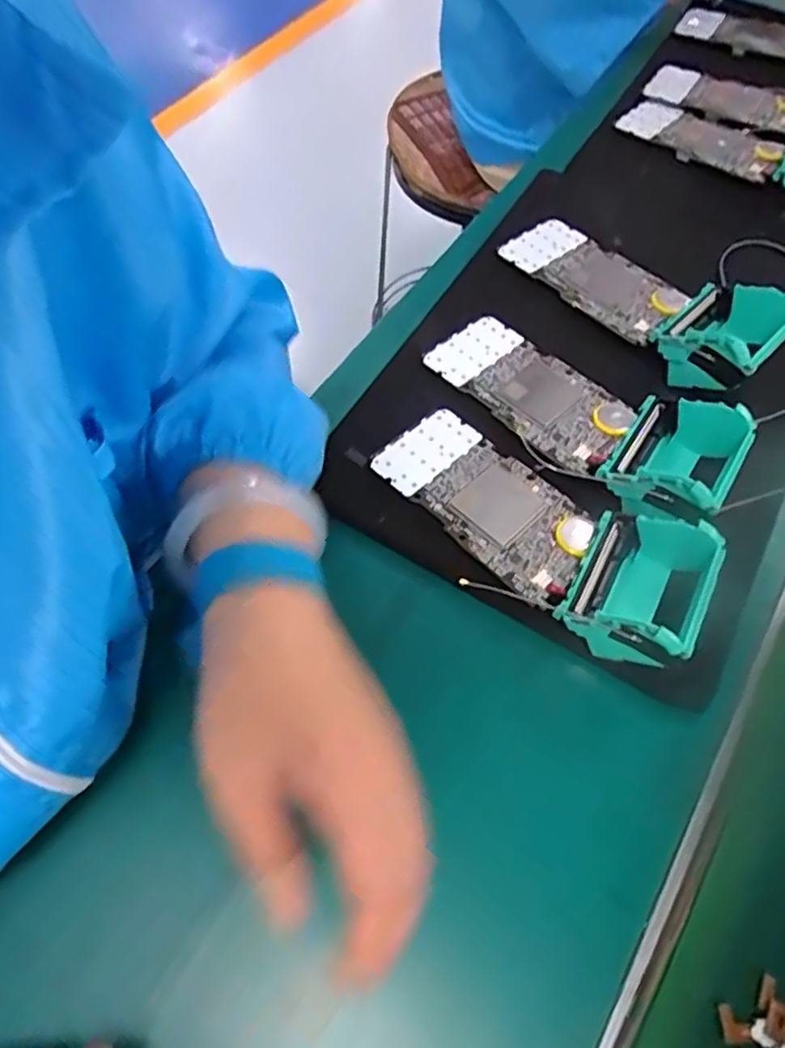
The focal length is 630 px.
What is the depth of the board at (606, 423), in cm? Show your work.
Edges: (423, 357), (740, 469)
True size ≈ 19.7 cm
Size in pixels = √((740 - 423)² + (469 - 357)²) = 336 px
Depth = focal length · true size / size in pixels = 630 · 19.7 / 336 = 36.9 cm
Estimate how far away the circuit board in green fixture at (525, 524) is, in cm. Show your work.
Edges: (369, 468), (706, 613)
True size ≈ 19.1 cm
Size in pixels = √((706 - 369)² + (613 - 468)²) = 367 px
Depth = focal length · true size / size in pixels = 630 · 19.1 / 367 = 32.8 cm
